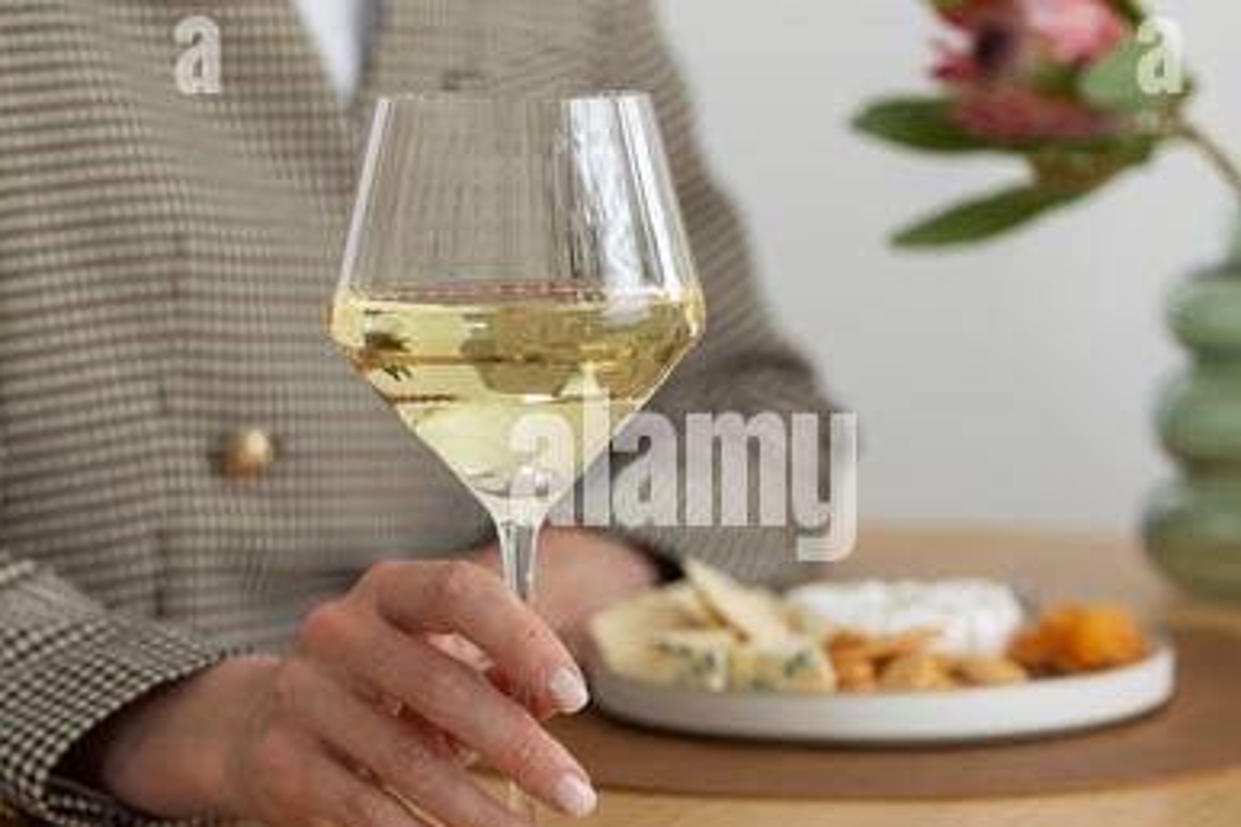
Q: How long does the white plate measure from end to end?
A: 0.7 feet
Q: how long the white cheese at (921, 607) is?
A: 0.3 feet
